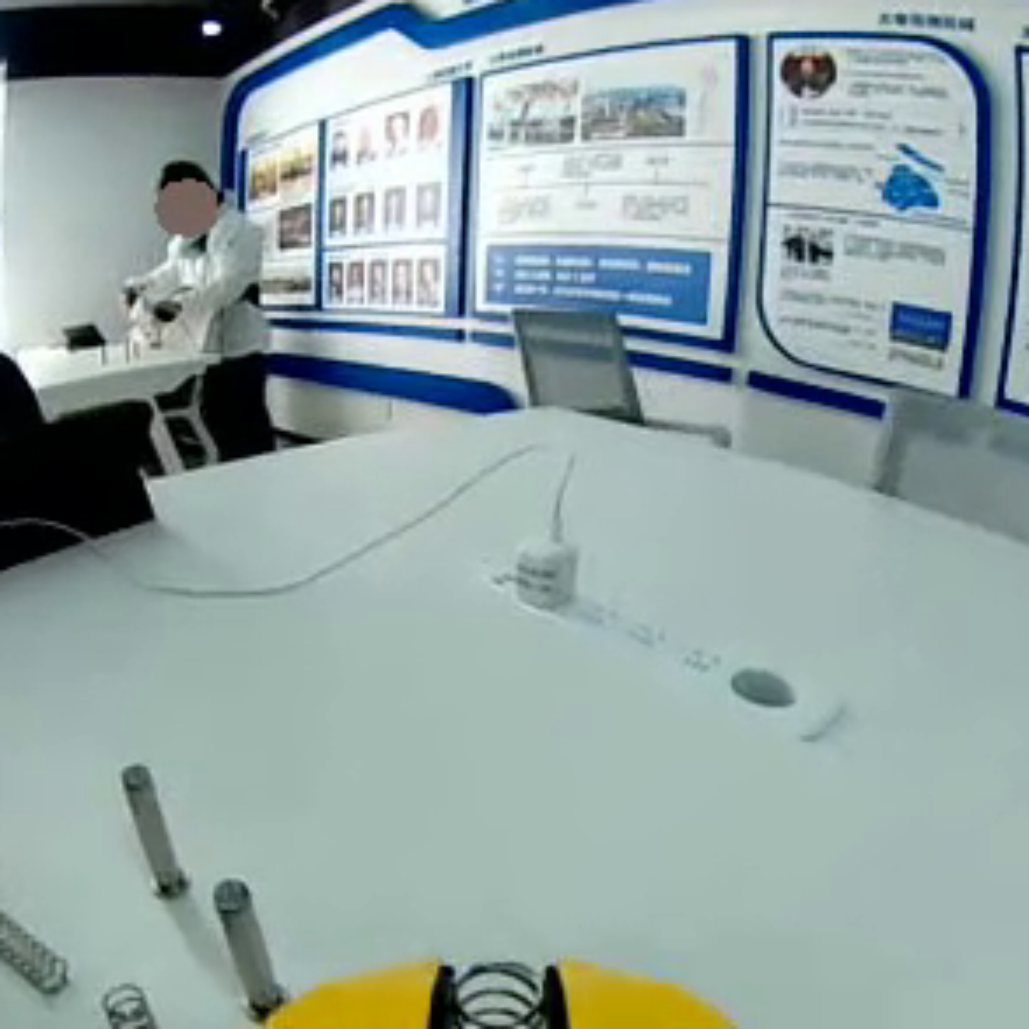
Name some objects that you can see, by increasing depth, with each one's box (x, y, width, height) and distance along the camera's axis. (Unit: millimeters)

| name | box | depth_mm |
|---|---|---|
| metal cylinder | [214, 878, 73, 144] | 189 |
| metal cylinder | [122, 763, 67, 137] | 253 |
| white power strip | [490, 567, 354, 175] | 409 |
| white power adapter | [514, 539, 64, 73] | 488 |
| grey chair | [514, 312, 218, 136] | 2009 |

